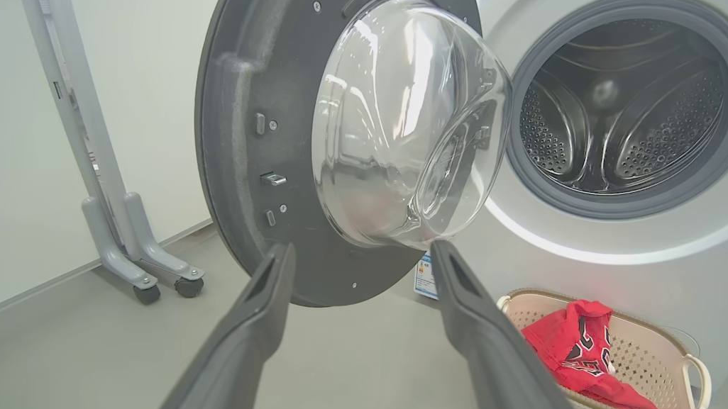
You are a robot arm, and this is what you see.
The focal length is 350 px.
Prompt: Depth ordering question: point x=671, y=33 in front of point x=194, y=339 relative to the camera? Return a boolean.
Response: true

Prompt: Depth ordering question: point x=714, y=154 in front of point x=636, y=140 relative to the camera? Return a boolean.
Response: true

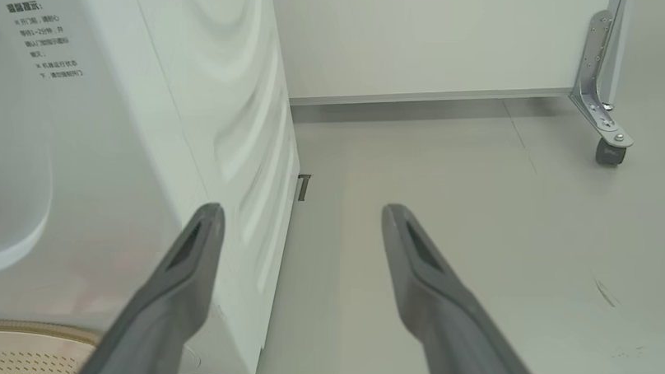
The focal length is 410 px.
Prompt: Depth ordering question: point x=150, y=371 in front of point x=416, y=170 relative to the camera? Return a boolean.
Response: true

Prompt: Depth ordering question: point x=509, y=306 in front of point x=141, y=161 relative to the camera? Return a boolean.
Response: false

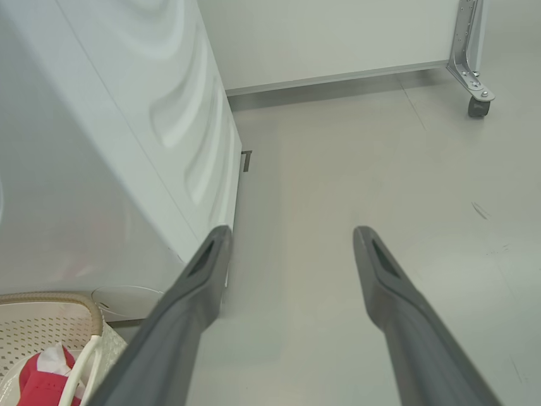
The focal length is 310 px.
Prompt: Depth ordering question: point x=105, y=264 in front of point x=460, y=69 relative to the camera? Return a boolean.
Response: true

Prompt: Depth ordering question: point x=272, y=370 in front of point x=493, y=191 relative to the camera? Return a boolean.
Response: true

